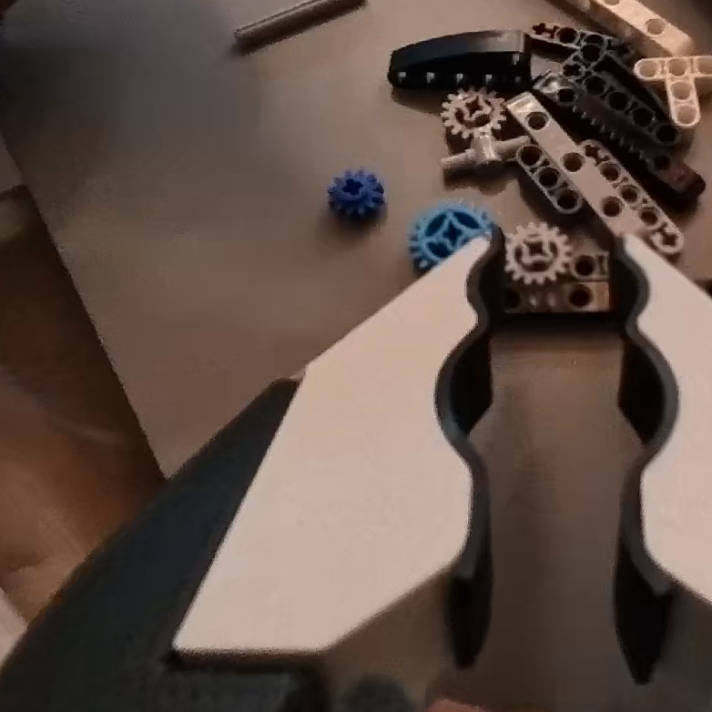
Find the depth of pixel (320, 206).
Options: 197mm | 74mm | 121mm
197mm
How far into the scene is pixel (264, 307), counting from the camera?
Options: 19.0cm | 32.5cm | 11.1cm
19.0cm
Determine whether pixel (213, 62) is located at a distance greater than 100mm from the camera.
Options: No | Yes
Yes
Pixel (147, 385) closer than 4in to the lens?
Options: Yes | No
No
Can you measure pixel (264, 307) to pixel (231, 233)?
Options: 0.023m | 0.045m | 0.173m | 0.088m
0.023m
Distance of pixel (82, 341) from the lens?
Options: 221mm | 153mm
221mm
